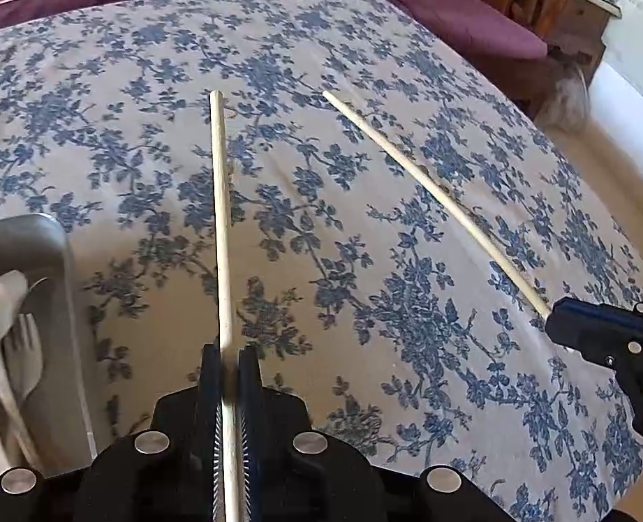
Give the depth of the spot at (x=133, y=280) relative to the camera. Approximately 262 millimetres.
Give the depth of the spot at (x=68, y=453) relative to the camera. Approximately 187 millimetres.
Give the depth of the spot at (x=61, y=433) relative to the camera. Approximately 193 millimetres.
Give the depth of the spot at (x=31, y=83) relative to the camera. Approximately 371 millimetres.
